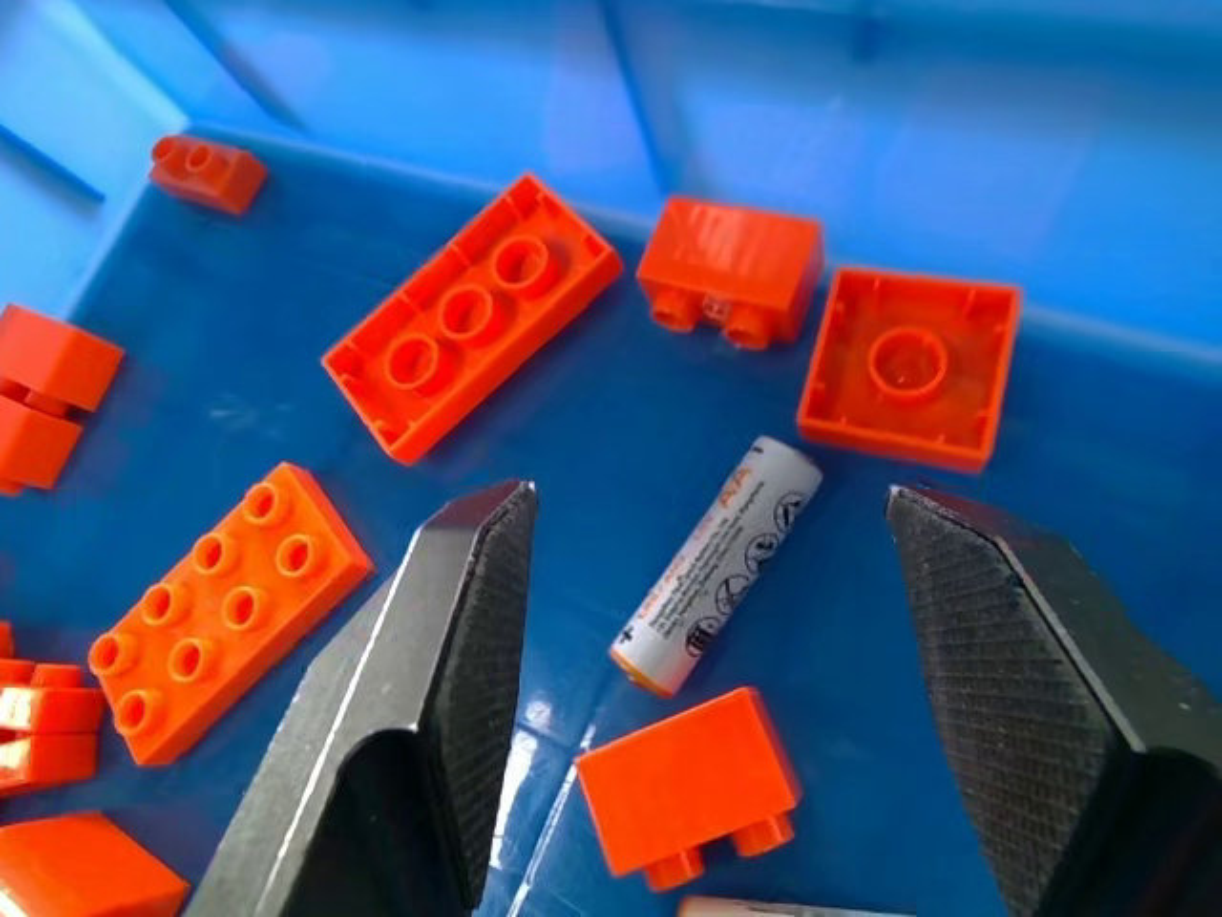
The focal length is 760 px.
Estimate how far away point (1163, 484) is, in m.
0.123
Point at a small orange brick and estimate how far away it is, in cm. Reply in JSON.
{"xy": [690, 784], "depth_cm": 12.0}
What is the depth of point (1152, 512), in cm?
12.3
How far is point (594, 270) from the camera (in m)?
0.162
